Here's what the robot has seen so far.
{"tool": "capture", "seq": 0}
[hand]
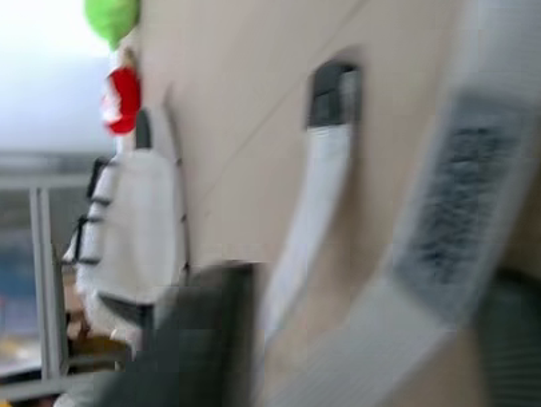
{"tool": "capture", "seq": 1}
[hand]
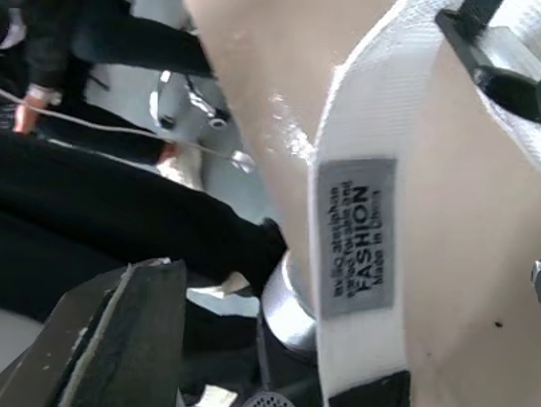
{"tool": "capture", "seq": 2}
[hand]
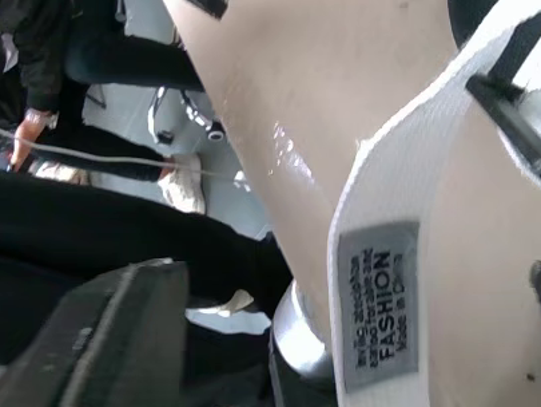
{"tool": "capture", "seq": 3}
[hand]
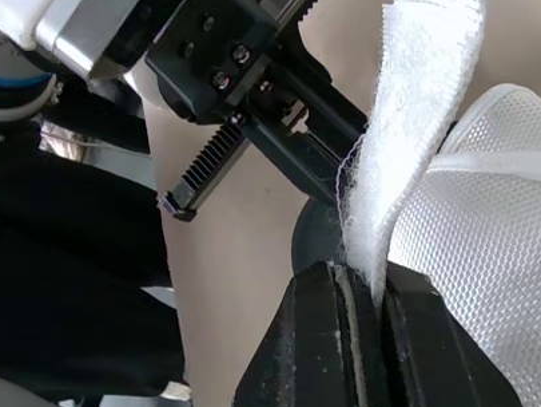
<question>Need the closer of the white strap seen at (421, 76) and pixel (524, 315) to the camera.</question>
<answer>white strap seen at (421, 76)</answer>
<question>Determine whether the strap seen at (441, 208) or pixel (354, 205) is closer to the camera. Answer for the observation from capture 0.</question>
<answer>strap seen at (441, 208)</answer>
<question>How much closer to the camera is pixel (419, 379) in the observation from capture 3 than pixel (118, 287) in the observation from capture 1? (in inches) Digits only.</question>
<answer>0.9</answer>
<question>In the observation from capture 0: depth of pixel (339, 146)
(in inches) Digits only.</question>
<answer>5.0</answer>
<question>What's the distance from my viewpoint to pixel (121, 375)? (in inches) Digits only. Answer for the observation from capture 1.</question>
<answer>2.7</answer>
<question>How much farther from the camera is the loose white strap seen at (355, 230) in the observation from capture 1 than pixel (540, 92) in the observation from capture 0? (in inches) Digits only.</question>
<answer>2.0</answer>
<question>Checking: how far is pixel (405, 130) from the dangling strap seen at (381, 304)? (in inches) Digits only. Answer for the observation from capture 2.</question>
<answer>1.6</answer>
